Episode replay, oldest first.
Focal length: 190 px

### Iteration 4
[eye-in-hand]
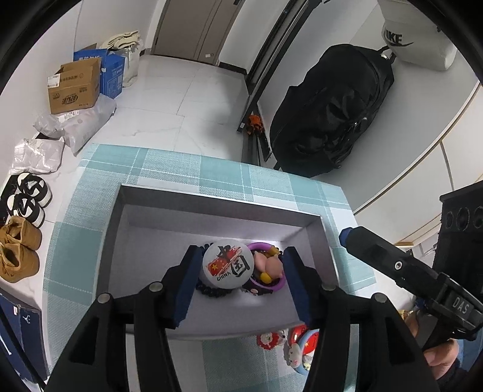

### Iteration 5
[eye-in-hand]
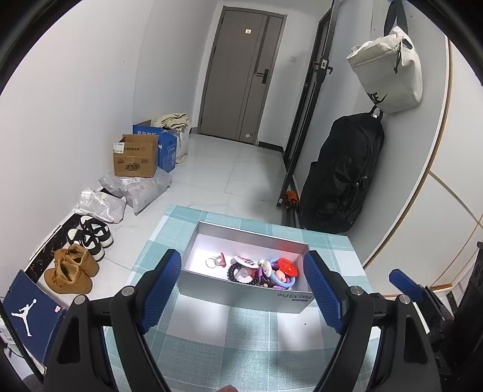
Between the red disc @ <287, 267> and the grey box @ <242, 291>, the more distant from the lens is the red disc.
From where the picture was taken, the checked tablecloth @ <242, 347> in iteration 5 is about eighteen centimetres away.
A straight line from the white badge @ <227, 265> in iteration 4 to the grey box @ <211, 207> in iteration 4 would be five centimetres long.
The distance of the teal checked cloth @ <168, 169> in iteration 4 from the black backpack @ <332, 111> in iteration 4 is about thirty-seven centimetres.
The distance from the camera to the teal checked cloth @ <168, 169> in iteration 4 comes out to twenty-one centimetres.
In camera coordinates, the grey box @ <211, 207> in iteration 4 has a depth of fifteen centimetres.
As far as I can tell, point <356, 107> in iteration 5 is sixty-four centimetres from the camera.
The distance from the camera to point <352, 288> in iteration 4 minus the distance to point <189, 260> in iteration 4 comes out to eleven centimetres.
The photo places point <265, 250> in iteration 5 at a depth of twenty-nine centimetres.
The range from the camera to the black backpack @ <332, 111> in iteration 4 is thirty-five centimetres.
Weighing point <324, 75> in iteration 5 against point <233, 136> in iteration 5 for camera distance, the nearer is point <324, 75> in iteration 5.
